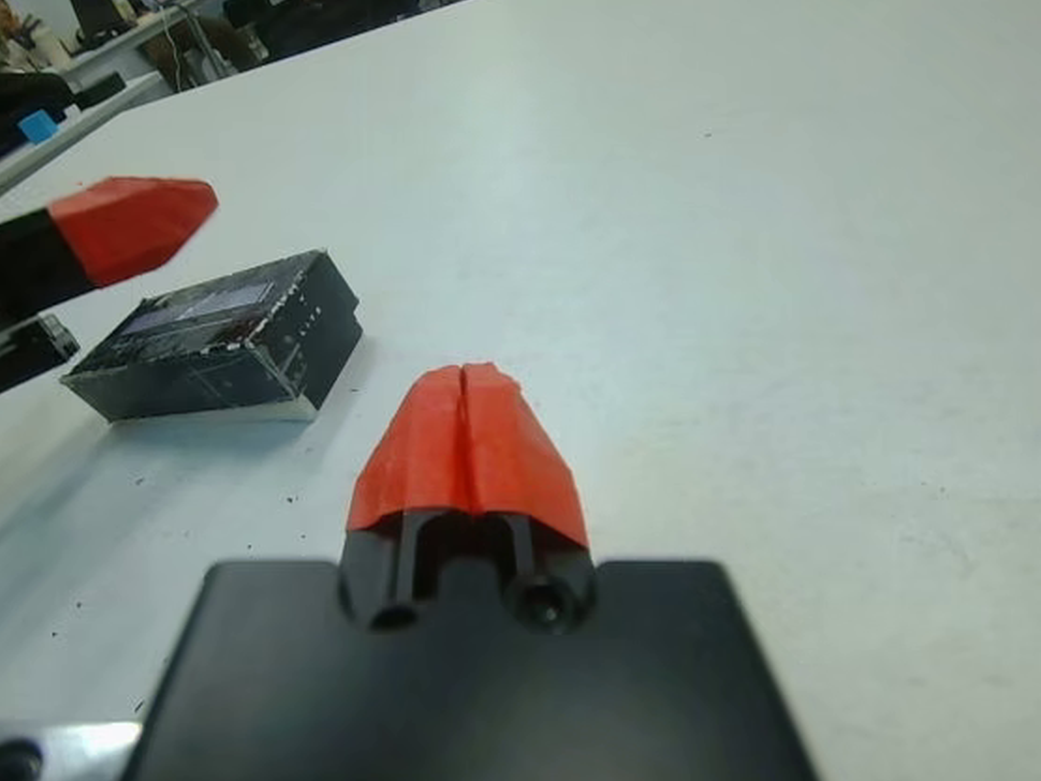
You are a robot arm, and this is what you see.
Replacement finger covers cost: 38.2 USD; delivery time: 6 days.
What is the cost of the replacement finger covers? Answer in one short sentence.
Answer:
The replacement finger covers cost 38.2 USD.
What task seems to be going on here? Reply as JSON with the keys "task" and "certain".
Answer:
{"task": "robot grippers working at a table, perhaps about to handle an item on it", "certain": false}
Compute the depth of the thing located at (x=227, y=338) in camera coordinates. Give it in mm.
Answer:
~186mm
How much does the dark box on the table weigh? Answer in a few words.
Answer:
Can't tell from the photo.
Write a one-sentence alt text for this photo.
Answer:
A closed gripper with red-tipped fingers points over a white table, with a worn dark box and another red tip to the left.
